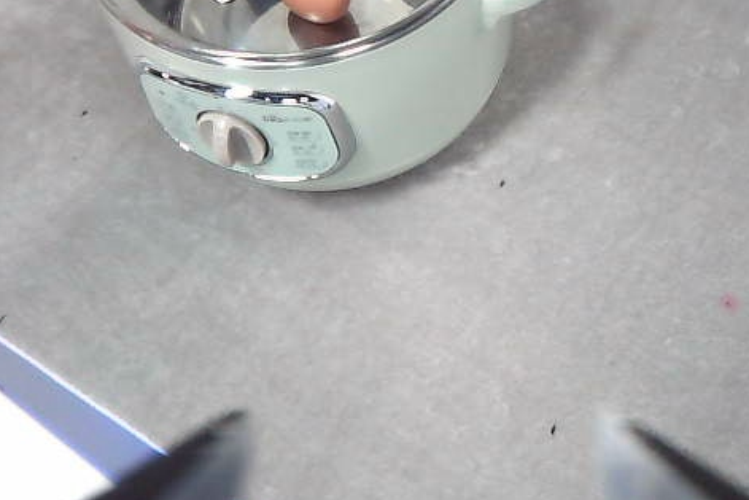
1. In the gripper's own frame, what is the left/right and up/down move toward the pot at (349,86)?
left: 4.5 cm, up: 3.6 cm
